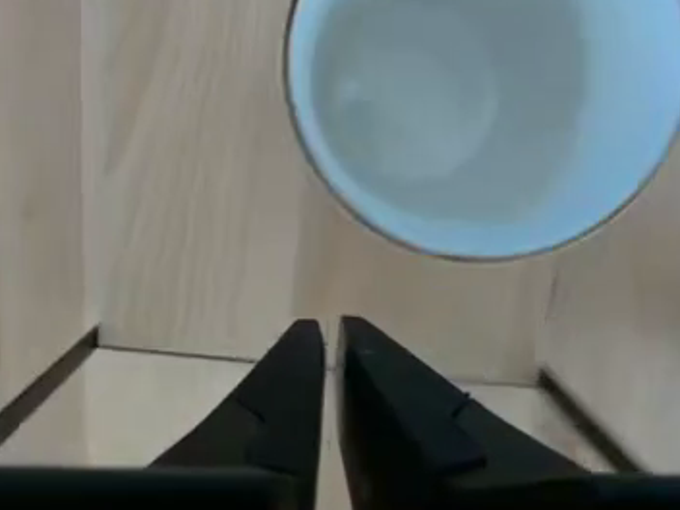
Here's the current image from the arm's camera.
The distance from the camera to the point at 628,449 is 353 mm.
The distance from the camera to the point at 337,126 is 271 mm.
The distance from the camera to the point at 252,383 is 78 mm.
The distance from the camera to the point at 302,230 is 309 mm.
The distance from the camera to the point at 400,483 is 71 mm.
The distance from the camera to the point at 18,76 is 301 mm.
